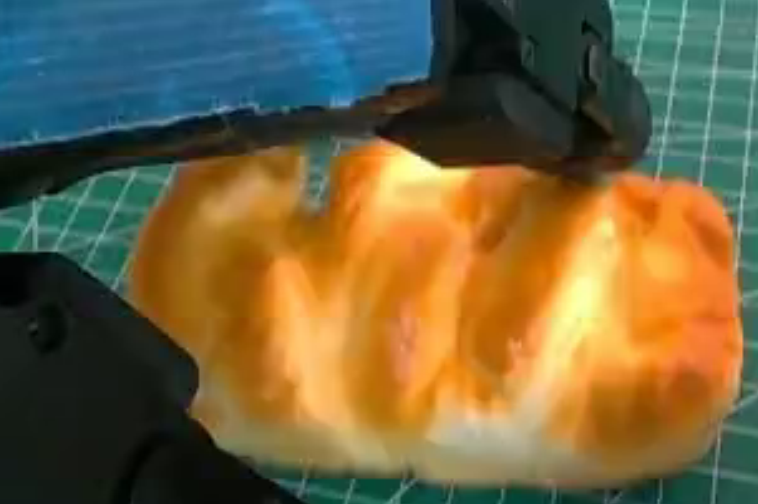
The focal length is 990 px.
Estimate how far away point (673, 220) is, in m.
0.168
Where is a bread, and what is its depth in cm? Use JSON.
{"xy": [467, 326], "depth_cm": 15.9}
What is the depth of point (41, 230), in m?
0.239
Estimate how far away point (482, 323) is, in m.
0.159
